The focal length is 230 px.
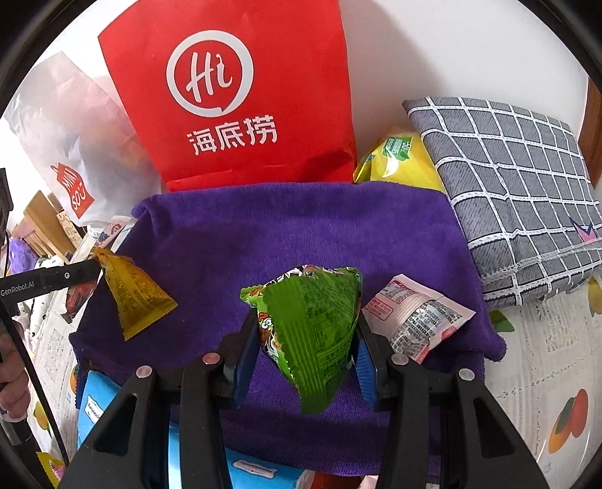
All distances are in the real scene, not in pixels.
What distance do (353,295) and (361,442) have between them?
9.2 cm

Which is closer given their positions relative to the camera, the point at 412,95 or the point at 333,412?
the point at 333,412

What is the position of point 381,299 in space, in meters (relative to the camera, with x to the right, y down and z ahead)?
(0.048, 0.027, 0.140)

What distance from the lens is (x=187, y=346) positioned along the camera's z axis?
15.8 centimetres

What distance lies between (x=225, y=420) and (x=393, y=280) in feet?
0.498

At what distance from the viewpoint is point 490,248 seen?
0.132 meters

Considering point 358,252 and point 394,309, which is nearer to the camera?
point 394,309

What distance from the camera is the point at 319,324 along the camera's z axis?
0.082 meters

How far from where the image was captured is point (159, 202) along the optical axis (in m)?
0.239

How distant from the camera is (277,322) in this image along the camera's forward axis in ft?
0.242

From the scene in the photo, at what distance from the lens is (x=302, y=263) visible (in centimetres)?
19.1

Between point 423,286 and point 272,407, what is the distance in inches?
5.04

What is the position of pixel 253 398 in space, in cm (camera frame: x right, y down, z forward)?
(-3.5, 9.4, 13.0)

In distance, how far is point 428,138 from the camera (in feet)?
0.595

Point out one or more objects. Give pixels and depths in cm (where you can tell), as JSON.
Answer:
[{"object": "puffy green snack packet", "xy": [312, 331], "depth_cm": 8.0}, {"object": "grey checked cushion", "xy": [519, 188]}, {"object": "pink-and-white snack packet", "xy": [418, 316], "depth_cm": 11.9}, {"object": "red haidilao bag", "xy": [233, 94], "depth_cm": 15.0}]

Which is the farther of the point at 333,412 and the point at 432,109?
the point at 432,109

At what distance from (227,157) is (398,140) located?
175mm

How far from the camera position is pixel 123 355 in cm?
15.0
